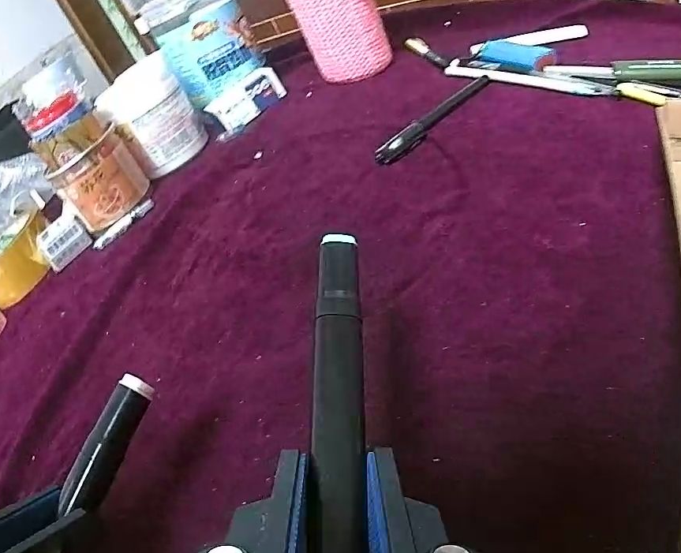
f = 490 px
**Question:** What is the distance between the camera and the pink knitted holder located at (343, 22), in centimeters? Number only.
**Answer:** 42.0

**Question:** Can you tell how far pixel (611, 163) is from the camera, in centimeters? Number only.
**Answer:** 25.2

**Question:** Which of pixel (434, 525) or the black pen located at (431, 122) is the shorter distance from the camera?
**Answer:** pixel (434, 525)

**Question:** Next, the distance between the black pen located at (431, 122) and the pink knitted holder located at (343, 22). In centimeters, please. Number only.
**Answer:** 16.5

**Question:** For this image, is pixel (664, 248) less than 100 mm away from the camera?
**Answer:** no

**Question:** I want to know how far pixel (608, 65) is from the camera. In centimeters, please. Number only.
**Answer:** 34.1

